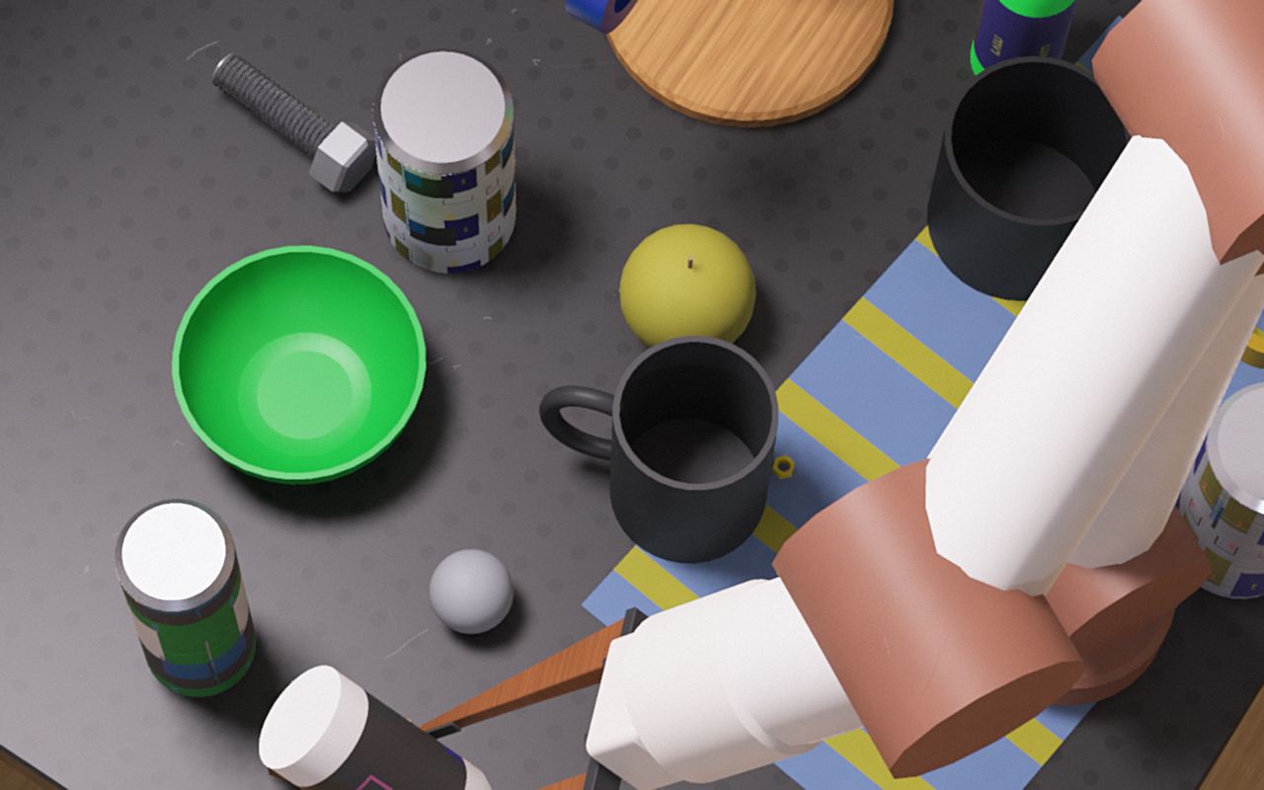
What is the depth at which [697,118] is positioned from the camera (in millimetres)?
1838

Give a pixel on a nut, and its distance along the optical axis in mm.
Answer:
(786,461), 1768 mm

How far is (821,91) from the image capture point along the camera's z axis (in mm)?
1833

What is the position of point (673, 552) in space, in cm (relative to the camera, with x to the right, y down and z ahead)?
(2.0, 7.5, 173.8)

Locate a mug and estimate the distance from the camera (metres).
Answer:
(1021, 167), 1.829 metres

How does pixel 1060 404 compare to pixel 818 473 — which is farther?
pixel 818 473

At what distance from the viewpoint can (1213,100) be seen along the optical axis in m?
1.225

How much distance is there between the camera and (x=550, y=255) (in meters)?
1.811

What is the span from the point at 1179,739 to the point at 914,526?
1.637ft

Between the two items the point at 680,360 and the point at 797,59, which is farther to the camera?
the point at 797,59

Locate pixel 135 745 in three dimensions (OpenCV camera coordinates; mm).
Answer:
(-234, 165, 1711)

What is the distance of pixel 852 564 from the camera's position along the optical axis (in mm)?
1266

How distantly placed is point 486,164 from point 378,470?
0.548ft

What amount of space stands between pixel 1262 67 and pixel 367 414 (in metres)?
0.657

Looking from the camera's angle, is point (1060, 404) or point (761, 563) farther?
point (761, 563)

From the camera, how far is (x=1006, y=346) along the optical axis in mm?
1269

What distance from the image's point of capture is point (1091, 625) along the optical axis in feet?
5.312

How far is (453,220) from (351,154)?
0.081 metres

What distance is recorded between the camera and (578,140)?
183.5 centimetres
